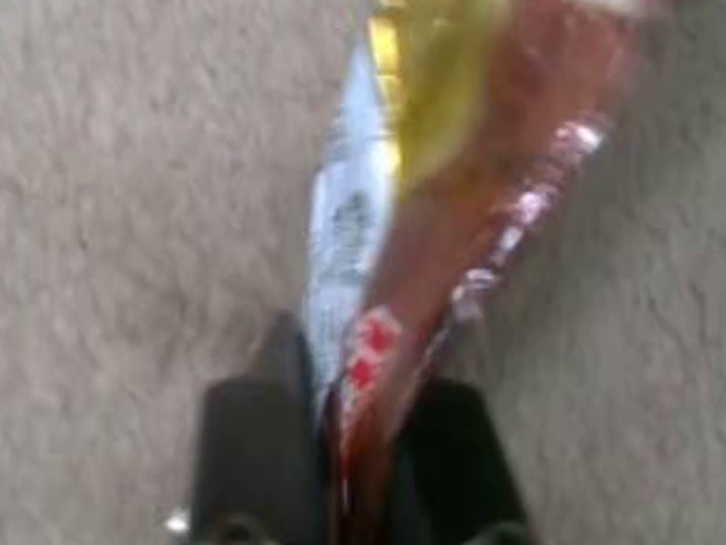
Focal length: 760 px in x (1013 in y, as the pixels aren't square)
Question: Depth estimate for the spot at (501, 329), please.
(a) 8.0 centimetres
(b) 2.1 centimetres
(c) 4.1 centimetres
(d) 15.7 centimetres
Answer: d

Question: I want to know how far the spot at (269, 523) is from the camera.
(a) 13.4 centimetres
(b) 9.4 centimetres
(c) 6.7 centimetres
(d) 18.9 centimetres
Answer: b

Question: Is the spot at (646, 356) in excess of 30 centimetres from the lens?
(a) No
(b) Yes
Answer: a

